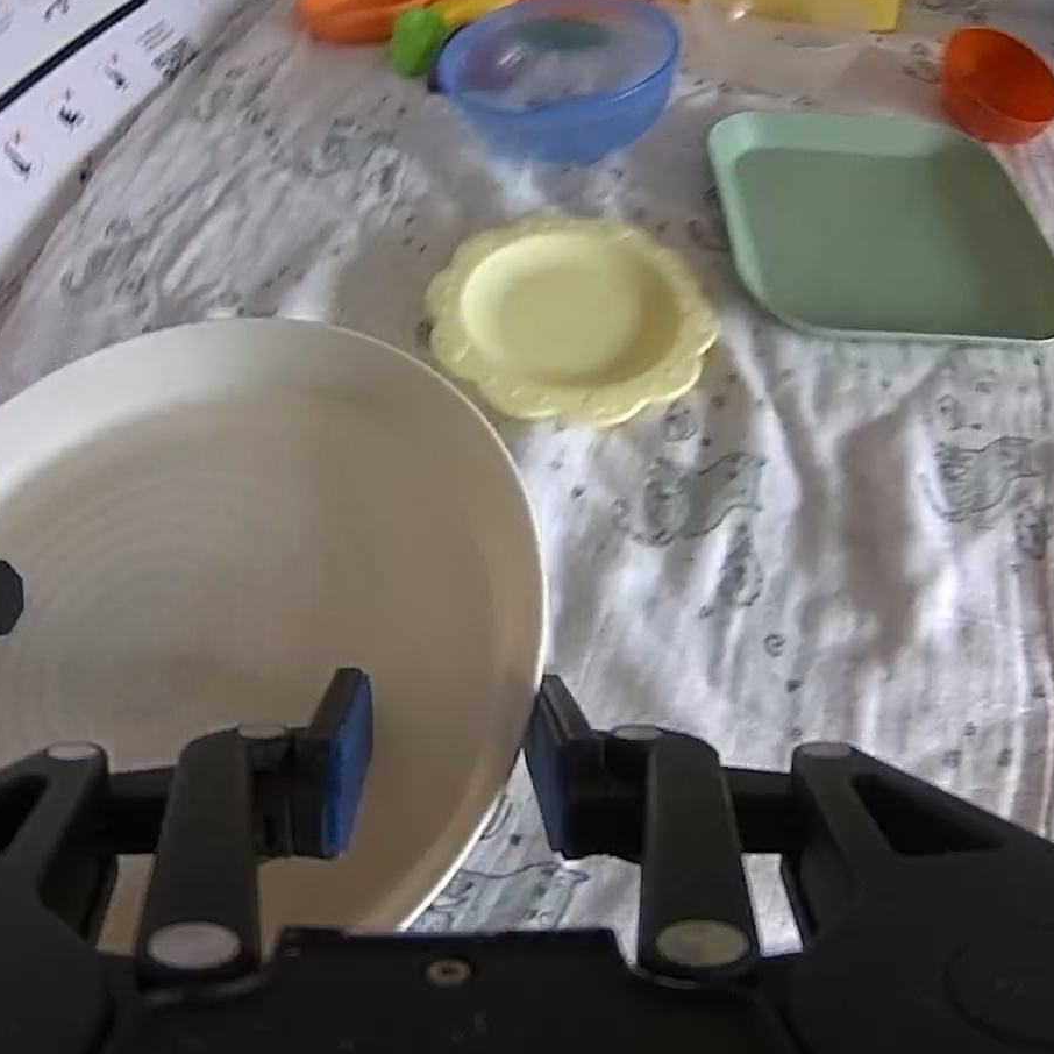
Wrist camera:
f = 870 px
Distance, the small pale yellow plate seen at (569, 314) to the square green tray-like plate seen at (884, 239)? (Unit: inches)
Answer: 5.5in.
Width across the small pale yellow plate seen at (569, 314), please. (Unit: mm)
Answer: 100mm.
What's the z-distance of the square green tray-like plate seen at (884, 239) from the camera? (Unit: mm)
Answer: 307mm.
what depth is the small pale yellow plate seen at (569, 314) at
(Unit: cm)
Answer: 29.7cm.
